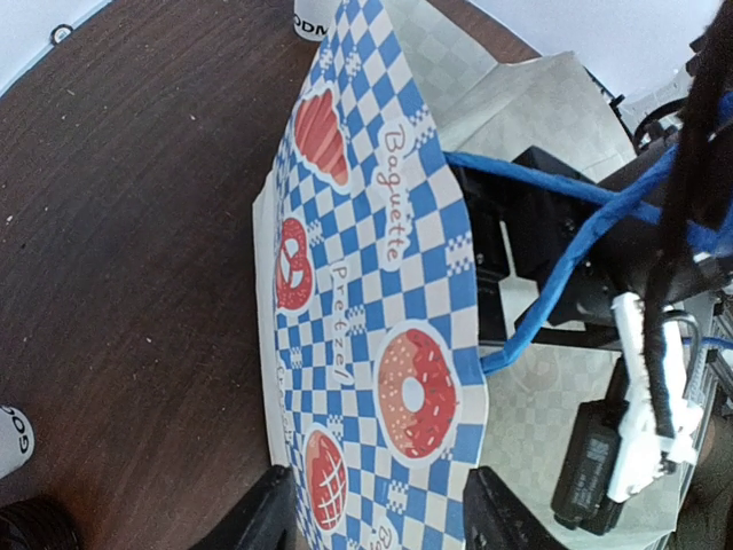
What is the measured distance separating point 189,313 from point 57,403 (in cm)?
17.8

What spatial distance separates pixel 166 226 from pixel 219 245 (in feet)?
0.203

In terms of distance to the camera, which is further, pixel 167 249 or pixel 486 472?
pixel 167 249

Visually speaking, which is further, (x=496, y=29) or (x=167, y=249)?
(x=496, y=29)

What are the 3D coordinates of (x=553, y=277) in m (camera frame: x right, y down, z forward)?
(0.052, -0.003, 0.105)

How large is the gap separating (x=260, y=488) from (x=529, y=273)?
10.4 centimetres

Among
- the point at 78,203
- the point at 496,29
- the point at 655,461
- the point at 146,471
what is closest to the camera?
the point at 655,461

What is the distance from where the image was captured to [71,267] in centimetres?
31.3

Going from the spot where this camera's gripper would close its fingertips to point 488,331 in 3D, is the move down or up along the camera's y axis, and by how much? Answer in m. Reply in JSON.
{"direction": "up", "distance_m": 0.038}

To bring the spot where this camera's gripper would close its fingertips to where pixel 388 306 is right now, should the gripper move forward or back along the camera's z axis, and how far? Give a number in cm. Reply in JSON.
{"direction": "forward", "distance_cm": 3.7}

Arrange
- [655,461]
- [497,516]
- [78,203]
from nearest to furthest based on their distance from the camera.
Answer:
[497,516], [655,461], [78,203]

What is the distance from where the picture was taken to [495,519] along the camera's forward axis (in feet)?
0.215

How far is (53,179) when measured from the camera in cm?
31.9

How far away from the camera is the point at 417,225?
0.381 ft

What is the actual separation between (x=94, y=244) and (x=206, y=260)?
129 mm

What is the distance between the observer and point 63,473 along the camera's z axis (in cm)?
27.0

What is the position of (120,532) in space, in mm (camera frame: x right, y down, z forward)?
(-260, 249, 277)

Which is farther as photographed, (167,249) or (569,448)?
(167,249)

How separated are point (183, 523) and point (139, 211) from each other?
321mm

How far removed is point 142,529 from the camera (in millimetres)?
285

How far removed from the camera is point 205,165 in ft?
1.232

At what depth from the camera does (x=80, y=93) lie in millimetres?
343

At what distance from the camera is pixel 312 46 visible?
1.457ft

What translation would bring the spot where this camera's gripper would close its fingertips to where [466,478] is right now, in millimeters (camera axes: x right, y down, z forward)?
(22, -4, -4)

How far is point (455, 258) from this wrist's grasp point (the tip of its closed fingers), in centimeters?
6.5

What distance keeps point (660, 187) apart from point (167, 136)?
44.5 centimetres

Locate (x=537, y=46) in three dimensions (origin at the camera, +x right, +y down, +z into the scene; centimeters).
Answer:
(32.5, -48.5, 62.9)
